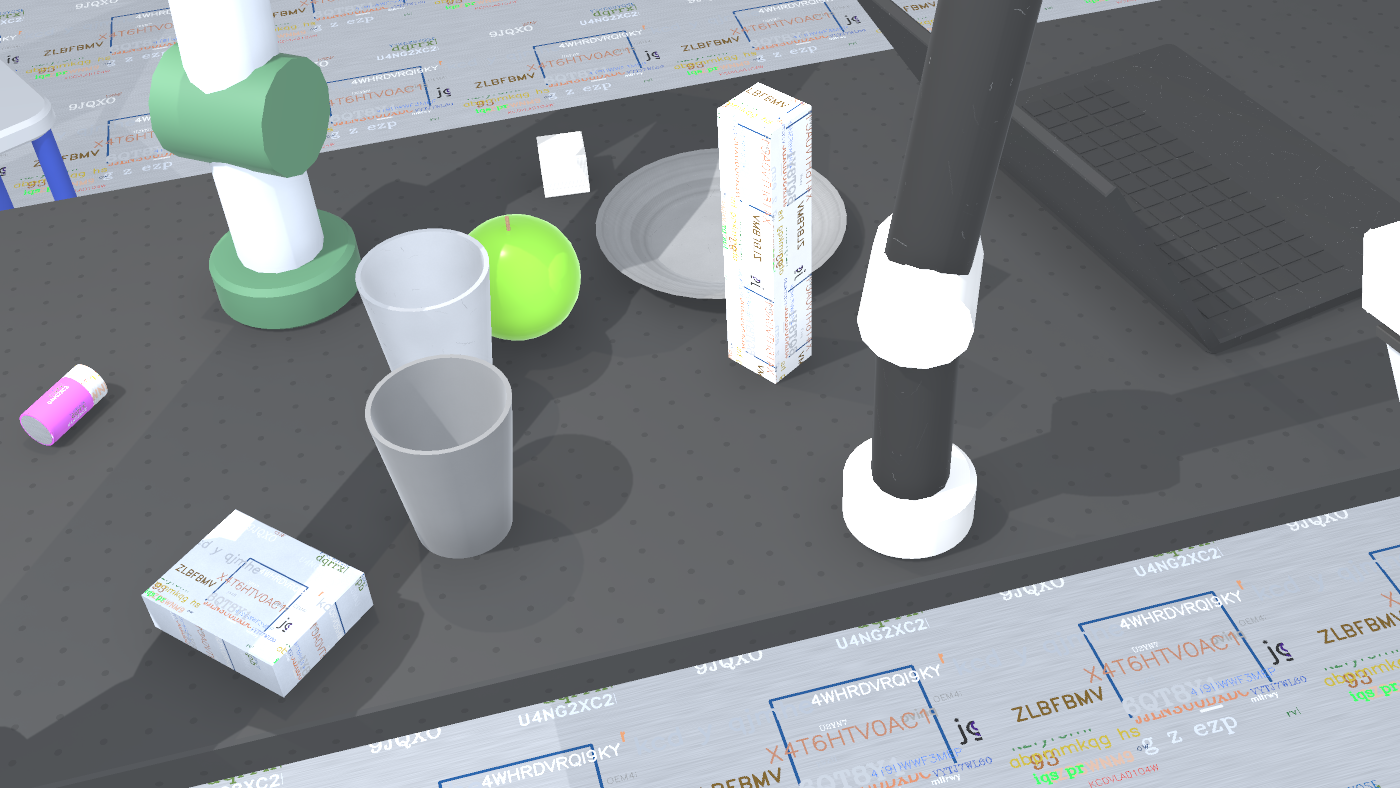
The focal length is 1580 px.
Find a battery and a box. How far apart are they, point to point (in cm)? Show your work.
Battery: pixel (63, 405), depth ≈ 98.0 cm
Box: pixel (766, 228), depth ≈ 91.6 cm
Gap in the image plane ≈ 44.7 cm
Depth gap = 98.0 - 91.6 = 6.4 cm
Straight-line distance = √(gap in the image plane² + depth gap²) = √(44.7² + 6.4²) = 45.2 cm
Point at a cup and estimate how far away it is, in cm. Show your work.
Position in the image: (458, 479)
Edge pixels: (437, 355), (440, 555)
Size in pixels = √((440 - 437)² + (555 - 355)²) = 200 px
Real size ≈ 11.4 cm
Distance from the camera = focal length × real size / size in pixels = 1580 × 11.4 / 200 = 90.1 cm
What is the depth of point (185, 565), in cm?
86.9
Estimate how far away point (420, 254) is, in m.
0.96
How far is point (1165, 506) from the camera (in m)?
0.91
